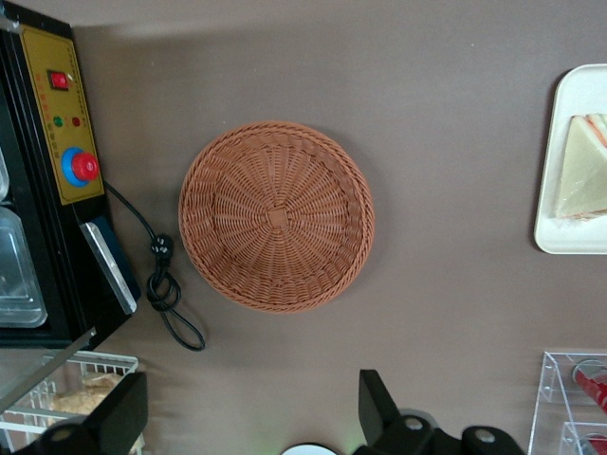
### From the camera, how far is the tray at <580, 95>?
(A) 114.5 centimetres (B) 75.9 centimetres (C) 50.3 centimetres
C

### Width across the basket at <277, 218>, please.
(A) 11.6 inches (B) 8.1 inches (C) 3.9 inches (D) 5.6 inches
A

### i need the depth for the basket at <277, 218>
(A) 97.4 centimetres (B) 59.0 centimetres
B

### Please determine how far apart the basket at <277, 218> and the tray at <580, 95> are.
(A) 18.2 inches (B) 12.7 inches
A

